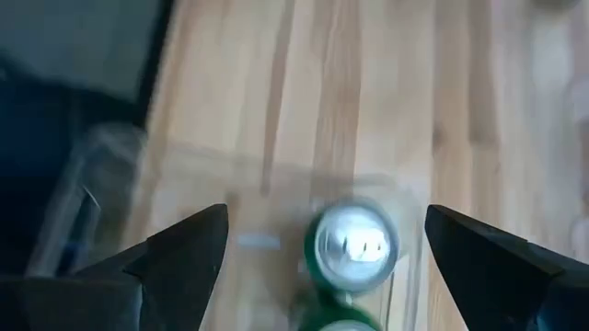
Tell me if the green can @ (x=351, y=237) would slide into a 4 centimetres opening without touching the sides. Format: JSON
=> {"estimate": false}
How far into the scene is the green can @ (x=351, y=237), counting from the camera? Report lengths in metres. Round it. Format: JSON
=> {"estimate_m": 0.18}
